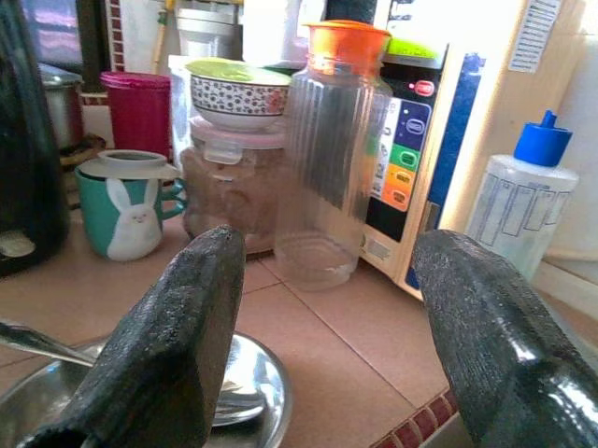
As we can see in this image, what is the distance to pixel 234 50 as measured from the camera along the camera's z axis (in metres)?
0.703

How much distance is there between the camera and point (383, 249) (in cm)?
39.1

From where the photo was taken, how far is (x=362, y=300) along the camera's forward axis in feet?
1.283

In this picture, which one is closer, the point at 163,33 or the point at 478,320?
the point at 478,320

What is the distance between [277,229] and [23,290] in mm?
247

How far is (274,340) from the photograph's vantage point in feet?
1.069

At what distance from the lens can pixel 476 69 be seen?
281mm

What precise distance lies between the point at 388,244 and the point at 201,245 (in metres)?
0.319

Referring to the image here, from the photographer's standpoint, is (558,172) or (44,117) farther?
(44,117)

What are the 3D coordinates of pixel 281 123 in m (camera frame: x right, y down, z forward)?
(-0.020, -0.100, 0.392)

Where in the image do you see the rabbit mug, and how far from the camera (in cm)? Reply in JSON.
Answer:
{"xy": [132, 214], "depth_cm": 36.9}

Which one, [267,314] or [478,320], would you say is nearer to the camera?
[478,320]

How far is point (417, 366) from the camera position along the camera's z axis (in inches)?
12.51

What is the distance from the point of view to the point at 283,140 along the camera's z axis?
0.385m

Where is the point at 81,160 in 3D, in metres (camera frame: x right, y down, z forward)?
(-0.310, -0.084, 0.528)

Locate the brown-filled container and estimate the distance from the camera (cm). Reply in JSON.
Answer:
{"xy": [223, 191], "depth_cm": 37.5}

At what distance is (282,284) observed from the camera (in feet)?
1.320

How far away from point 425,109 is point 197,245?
0.288m

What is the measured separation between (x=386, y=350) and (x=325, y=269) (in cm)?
10.1

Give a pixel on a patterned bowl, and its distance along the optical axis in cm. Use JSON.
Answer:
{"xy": [238, 92], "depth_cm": 35.3}

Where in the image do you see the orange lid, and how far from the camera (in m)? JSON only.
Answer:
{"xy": [348, 43], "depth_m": 0.301}
